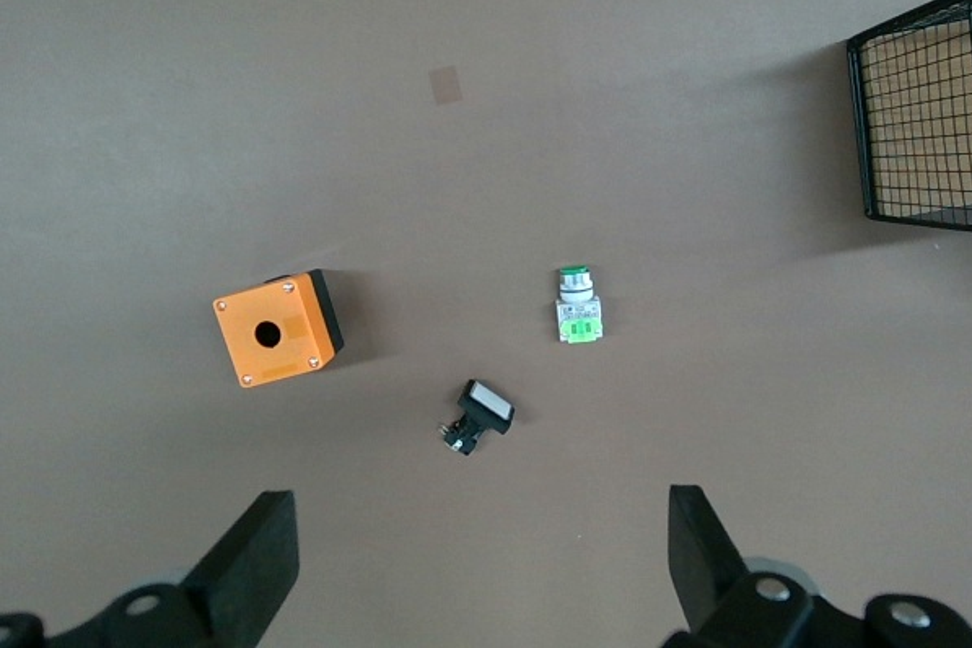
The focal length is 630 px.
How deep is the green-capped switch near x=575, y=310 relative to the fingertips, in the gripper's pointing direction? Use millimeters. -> About 380 mm.
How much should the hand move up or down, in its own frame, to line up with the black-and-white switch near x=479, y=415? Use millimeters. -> Move 104 mm down.
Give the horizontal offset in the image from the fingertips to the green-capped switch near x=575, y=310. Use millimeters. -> Roughly 52 mm to the right.
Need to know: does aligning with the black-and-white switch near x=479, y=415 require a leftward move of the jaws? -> Yes.
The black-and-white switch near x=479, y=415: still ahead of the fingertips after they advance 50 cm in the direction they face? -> No.
